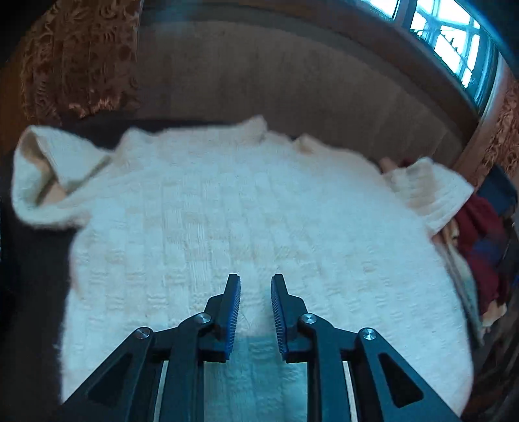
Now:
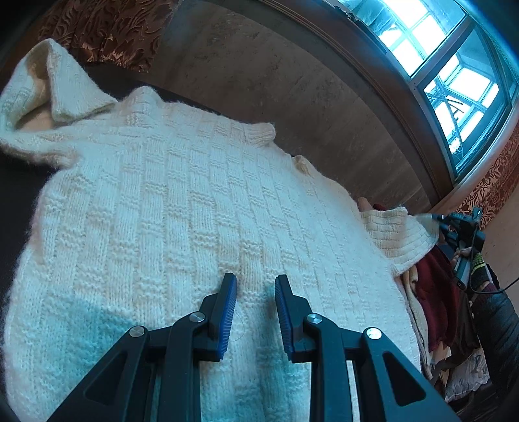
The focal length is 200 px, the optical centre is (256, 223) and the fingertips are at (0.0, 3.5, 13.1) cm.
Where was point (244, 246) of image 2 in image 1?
[235, 251]
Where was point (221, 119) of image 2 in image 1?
[209, 133]
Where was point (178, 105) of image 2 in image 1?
[166, 134]
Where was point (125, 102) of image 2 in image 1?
[118, 151]
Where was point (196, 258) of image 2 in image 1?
[191, 271]
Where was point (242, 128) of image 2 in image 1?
[232, 133]
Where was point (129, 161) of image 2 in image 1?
[131, 204]
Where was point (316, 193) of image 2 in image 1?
[322, 172]
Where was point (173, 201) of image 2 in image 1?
[170, 227]
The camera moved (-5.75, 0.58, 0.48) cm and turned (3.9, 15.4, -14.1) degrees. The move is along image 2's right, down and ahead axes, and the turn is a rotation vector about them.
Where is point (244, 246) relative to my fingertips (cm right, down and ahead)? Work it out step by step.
Match in image 1: (235, 251)
Lens distortion: small
Without the rotation = (235, 251) rotated by (-3.9, -15.4, 14.1) degrees = (169, 254)
Disparity in x = 169 − 244 = -75 px
Pixels from centre = 169 − 256 = -87 px
Depth = (focal length × move right − pixels from centre × move ahead) ÷ disparity = (200 × (-5.75) − (-87) × 0.48) ÷ (-75) = (-1150 − (-41.76)) ÷ (-75) = -1108.24 ÷ (-75) = 14.8 cm
Right of the camera = (x − centre x) × depth ÷ focal length = (244 − 256) × 14.8 ÷ 200 = -0.9 cm
Down from the camera = (y − centre y) × depth ÷ focal length = (246 − 223) × 14.8 ÷ 200 = 1.7 cm
From the fingertips = (right, down, depth) − fingertips = (-0.9, 1.7, 14.8) − (0.0, 3.5, 13.1) = (-0.9, -1.8, 1.7) cm
Between the fingers? no
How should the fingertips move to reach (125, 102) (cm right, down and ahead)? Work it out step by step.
Match in image 1: (118, 151)
Lens distortion: large, but it mostly cancels out here
Without the rotation = (118, 151) rotated by (-3.9, -15.4, 14.1) degrees = (54, 105)
Disparity in x = 54 − 125 = -71 px
Pixels from centre = 54 − 256 = -202 px
Depth = (focal length × move right − pixels from centre × move ahead) ÷ disparity = (200 × (-5.75) − (-202) × 0.48) ÷ (-71) = (-1150 − (-96.96)) ÷ (-71) = -1053.04 ÷ (-71) = 14.8 cm
Right of the camera ≈ -13.9 cm
Down from the camera ≈ -12.7 cm
From the fingertips = (right, down, depth) − fingertips = (-13.9, -12.7, 14.8) − (0.0, 3.5, 13.1) = (-13.9, -16.2, 1.7) cm
Between the fingers? no
